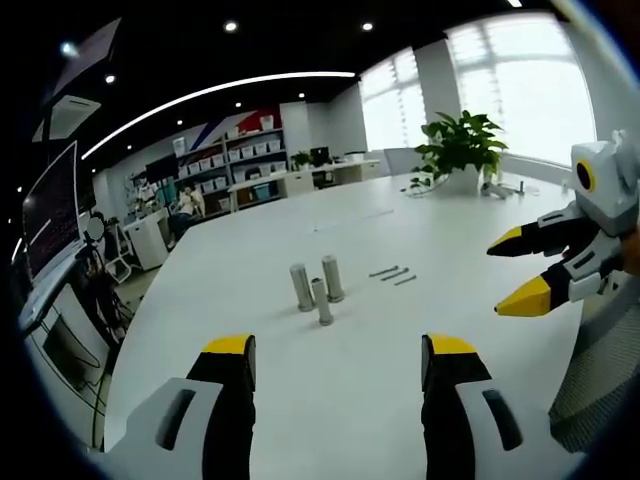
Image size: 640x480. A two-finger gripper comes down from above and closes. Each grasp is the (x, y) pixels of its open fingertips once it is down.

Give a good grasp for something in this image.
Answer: [[315, 311], [327, 293]]

